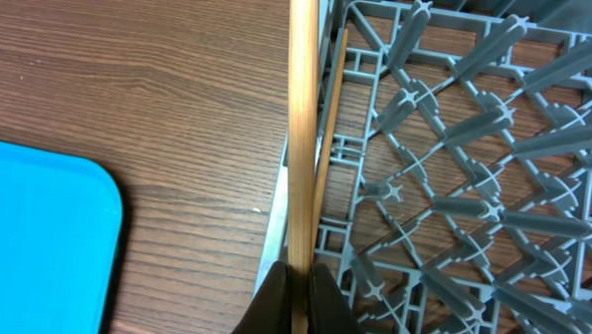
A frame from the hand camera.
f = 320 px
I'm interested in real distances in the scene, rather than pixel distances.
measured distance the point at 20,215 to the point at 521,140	435 mm.
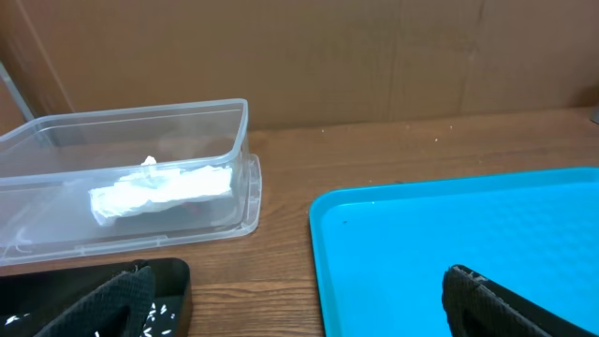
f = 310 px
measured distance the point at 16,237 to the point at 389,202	433 mm.
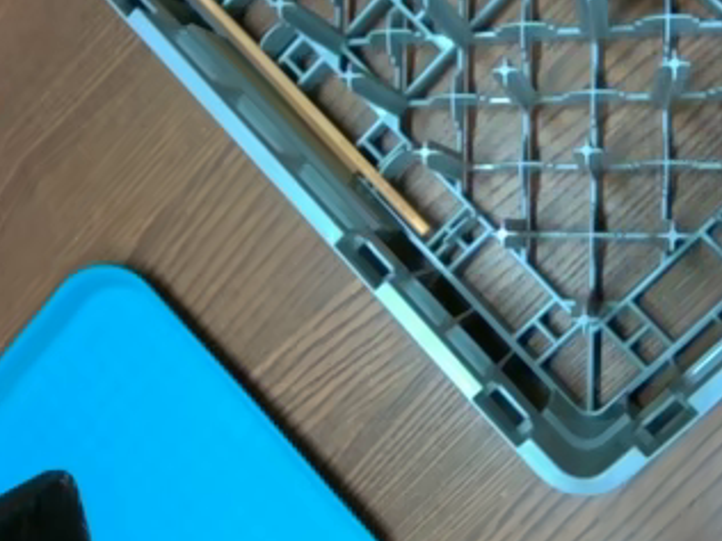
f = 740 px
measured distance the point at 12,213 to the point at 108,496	206 mm.
